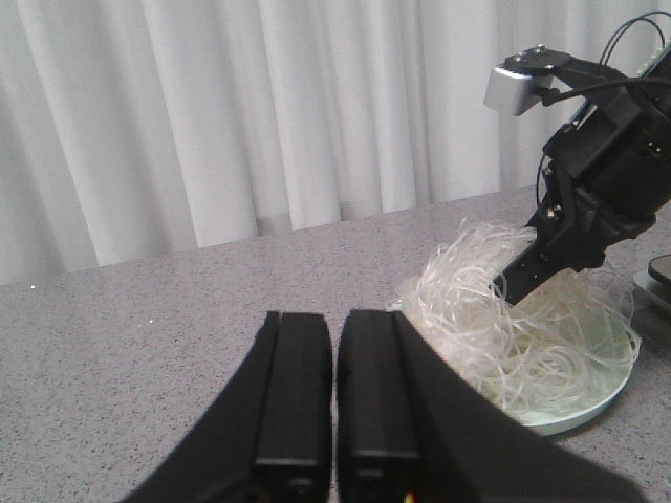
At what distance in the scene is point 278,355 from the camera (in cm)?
9.5

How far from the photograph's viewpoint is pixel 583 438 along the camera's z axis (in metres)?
0.316

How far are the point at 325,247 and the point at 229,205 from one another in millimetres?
152

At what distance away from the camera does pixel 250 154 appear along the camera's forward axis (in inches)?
27.81

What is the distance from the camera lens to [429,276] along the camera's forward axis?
0.383 meters

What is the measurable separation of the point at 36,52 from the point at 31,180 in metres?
0.178

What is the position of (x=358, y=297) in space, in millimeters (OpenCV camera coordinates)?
(22, 69, 512)

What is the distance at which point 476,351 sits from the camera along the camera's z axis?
1.080 feet

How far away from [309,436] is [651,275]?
16.79 inches

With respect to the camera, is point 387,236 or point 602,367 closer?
point 602,367

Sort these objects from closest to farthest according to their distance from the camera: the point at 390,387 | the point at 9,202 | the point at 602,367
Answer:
the point at 390,387, the point at 602,367, the point at 9,202

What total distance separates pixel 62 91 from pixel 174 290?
0.270 metres

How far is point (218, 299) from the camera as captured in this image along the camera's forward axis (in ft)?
1.810

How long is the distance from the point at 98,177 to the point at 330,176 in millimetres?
299

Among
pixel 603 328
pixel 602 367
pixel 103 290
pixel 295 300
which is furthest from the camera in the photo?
pixel 103 290

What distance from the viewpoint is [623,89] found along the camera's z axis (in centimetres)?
26.9

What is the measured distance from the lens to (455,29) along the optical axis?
0.661 metres

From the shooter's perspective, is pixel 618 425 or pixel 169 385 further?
pixel 169 385

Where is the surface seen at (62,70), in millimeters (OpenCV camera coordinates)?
(-318, -183, 602)

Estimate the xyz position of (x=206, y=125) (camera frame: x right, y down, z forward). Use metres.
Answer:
(-0.165, -0.130, 0.651)

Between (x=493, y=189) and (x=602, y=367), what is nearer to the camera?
(x=602, y=367)

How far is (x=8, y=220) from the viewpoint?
675 millimetres

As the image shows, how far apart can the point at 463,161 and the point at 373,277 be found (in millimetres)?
269
